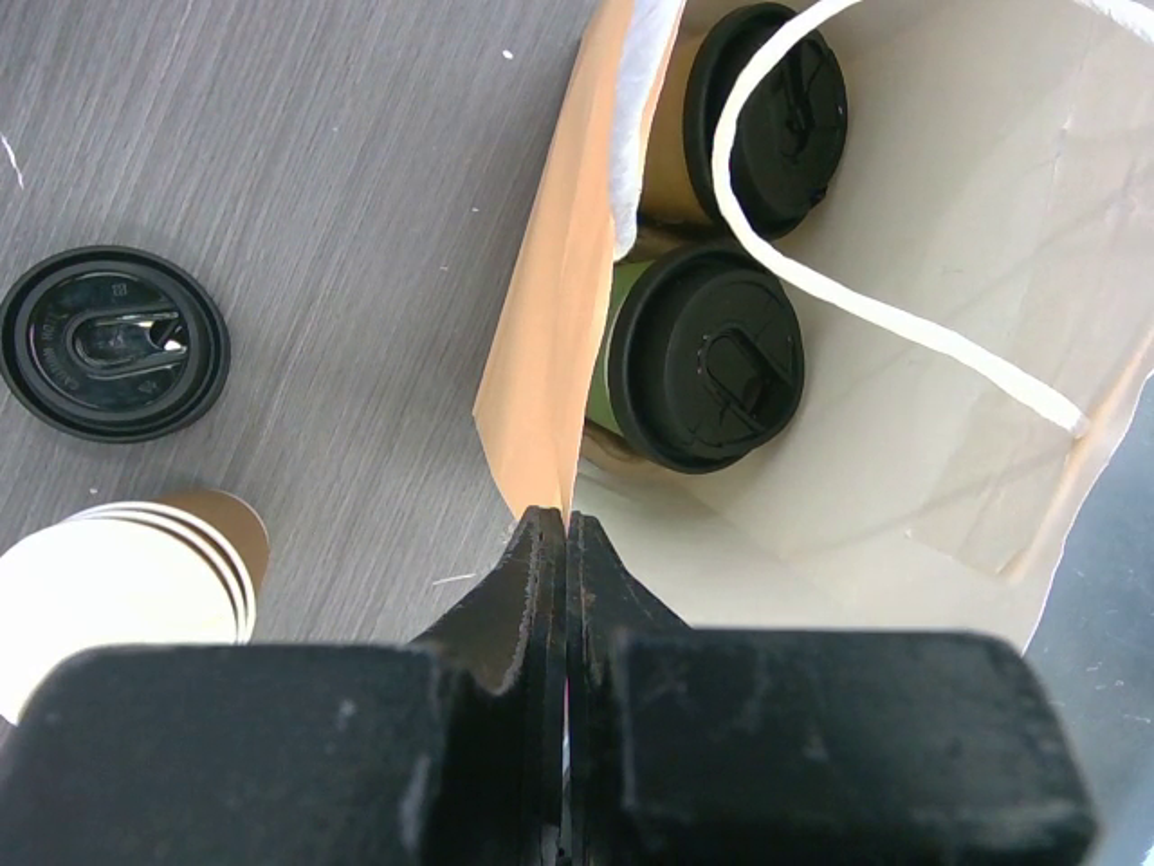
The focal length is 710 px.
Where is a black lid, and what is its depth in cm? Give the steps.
Position in the image: (114, 341)
Edge pixels: (114, 248), (114, 441)
Size in pixels = 441 - 248 = 193 px
True size: about 8.6 cm
Distance = focal length * true size / size in pixels = 710 * 8.6 / 193 = 31.6 cm
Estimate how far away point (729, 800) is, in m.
0.030
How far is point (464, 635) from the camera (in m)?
0.082
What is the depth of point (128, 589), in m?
0.251
